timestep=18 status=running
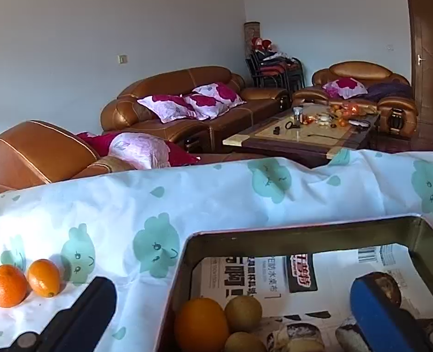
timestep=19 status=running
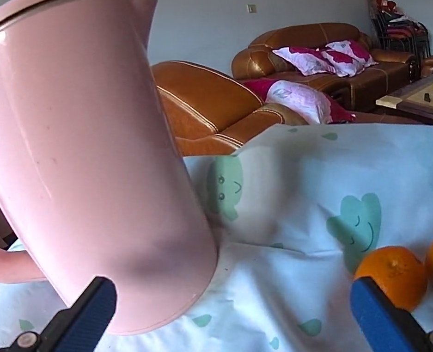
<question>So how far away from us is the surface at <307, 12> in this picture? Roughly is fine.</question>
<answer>2.8 m</answer>
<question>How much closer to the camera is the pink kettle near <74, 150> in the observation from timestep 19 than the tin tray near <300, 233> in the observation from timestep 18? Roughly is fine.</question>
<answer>0.1 m</answer>
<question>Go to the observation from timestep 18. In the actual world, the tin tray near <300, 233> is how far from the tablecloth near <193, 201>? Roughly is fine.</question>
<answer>0.1 m</answer>
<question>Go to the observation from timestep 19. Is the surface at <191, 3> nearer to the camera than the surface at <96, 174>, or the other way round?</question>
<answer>the surface at <96, 174></answer>
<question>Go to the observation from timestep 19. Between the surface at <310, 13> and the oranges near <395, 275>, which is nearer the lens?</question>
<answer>the oranges near <395, 275></answer>
